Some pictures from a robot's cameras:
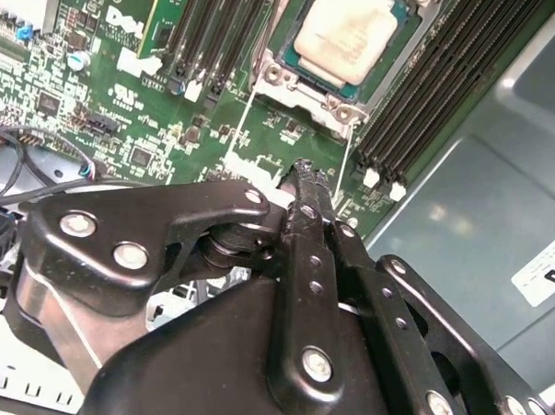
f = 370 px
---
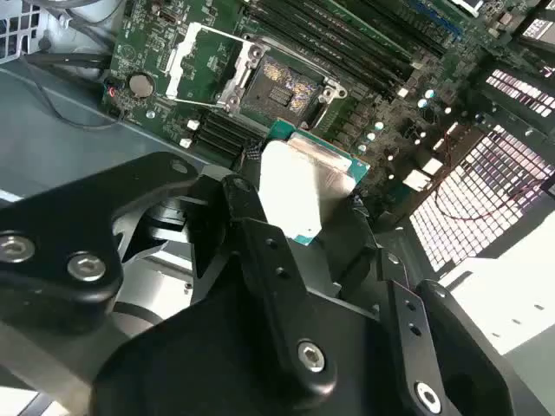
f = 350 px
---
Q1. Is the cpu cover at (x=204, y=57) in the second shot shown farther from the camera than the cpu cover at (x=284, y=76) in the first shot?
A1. Yes

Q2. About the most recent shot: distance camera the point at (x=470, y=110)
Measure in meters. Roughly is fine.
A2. 0.31 m

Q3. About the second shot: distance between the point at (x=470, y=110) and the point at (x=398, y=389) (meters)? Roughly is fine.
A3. 0.31 m

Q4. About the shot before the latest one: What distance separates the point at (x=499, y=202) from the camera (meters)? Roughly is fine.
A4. 0.17 m

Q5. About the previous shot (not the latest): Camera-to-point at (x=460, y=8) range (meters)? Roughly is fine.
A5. 0.19 m

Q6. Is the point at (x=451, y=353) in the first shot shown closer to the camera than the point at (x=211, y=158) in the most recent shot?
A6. Yes

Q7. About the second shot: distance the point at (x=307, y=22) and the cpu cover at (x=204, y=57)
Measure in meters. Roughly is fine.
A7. 0.09 m

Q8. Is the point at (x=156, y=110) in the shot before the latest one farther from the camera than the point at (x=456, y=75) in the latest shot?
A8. No

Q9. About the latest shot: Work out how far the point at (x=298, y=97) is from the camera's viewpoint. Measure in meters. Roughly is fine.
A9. 0.30 m

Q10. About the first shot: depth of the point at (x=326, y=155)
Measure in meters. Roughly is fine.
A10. 0.23 m

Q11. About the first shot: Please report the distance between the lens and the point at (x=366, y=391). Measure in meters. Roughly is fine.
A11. 0.07 m

